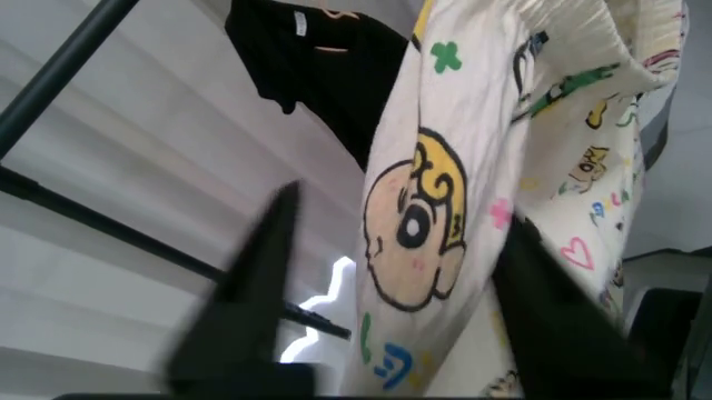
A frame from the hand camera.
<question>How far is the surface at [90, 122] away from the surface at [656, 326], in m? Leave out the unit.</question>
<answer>1.219</answer>
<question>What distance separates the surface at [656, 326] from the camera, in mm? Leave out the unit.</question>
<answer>678</answer>
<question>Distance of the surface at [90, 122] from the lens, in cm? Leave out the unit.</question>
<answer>77.8</answer>
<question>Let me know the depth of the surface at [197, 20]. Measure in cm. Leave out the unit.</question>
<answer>83.2</answer>
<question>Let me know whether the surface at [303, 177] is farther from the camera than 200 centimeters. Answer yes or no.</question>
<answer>No</answer>
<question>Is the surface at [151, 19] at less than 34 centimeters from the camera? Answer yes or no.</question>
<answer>No</answer>
